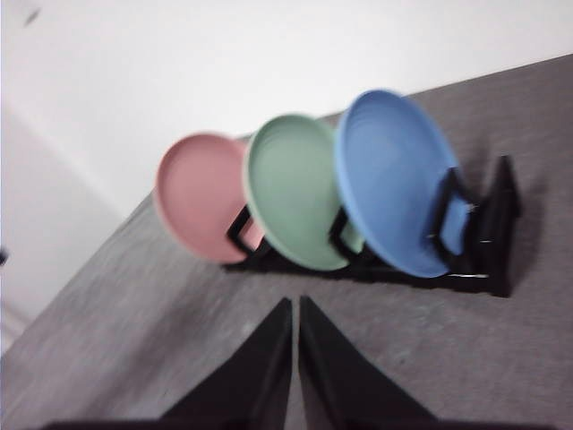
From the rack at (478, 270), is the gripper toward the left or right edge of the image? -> left
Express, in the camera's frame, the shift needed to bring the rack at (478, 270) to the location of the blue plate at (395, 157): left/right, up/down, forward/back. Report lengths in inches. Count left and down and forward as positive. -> 2.7, -4.6, 1.8
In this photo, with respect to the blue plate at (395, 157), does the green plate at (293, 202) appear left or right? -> left
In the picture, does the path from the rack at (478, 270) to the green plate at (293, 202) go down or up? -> up
